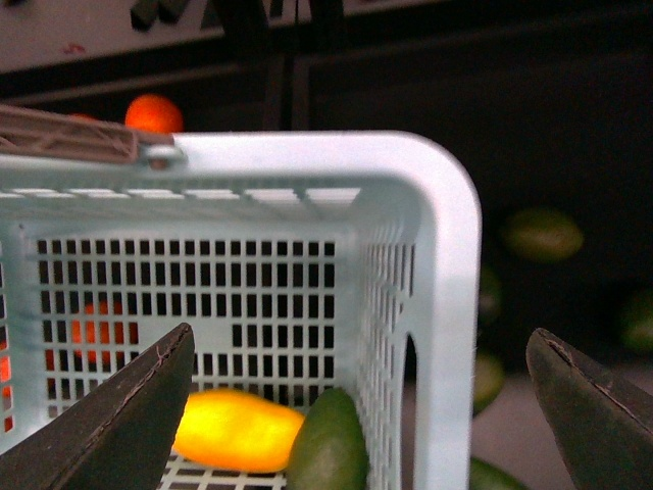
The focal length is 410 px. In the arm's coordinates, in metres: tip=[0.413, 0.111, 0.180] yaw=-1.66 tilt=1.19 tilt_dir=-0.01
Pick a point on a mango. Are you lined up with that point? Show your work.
Mango: pixel (236, 430)
Where the gripper would land if lowered straight down: (393, 462)
Offset right in the image: about -0.124 m
Offset up in the image: about 0.038 m
Image right, in the arm's axes = (cos(yaw), sin(yaw)) = (cos(-1.66), sin(-1.66)) = (-0.089, -0.996)
Image up, in the arm's axes = (-sin(yaw), cos(yaw)) = (0.996, -0.089)
Move = offset right * image right + offset up * image up = -0.124 * (-0.089, -0.996) + 0.038 * (0.996, -0.089) = (0.049, 0.120) m
New position = tip + move = (0.413, 0.111) + (0.049, 0.120) = (0.462, 0.231) m
Distance to move = sqrt(0.049^2 + 0.120^2) = 0.130 m
Lined up (within 0.02 m)? 0.130 >= 0.02, so no
